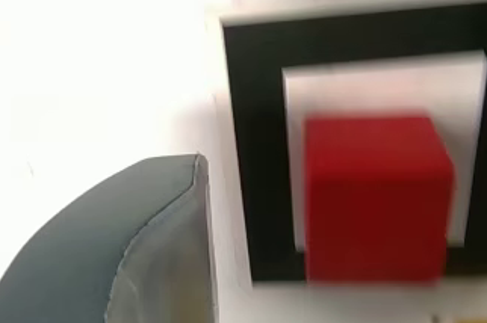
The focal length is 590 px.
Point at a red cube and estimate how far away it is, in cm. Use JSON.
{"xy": [377, 169], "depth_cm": 16.4}
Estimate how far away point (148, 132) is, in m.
0.207
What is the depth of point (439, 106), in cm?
18.9
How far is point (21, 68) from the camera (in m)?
0.199
